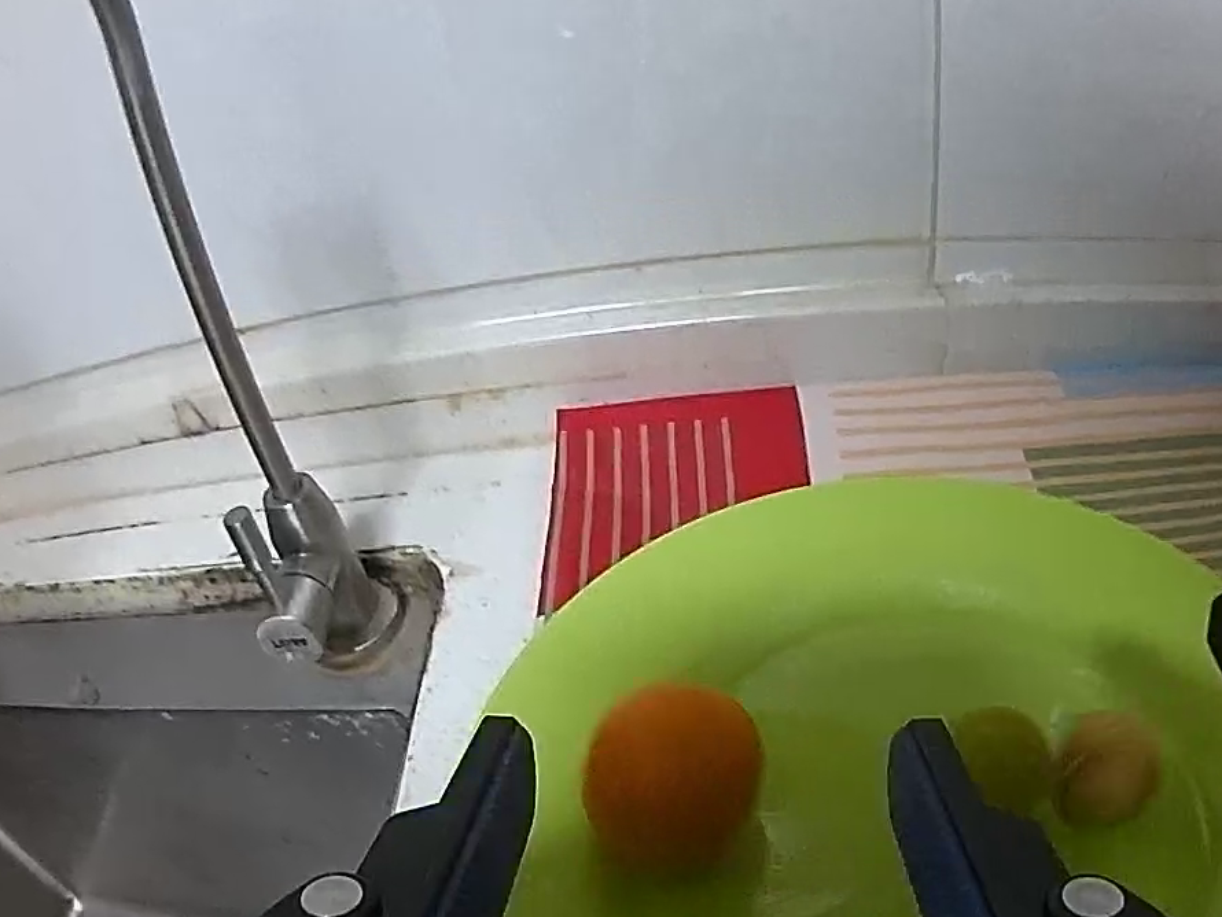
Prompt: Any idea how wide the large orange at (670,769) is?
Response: Looks like 3.6 cm.

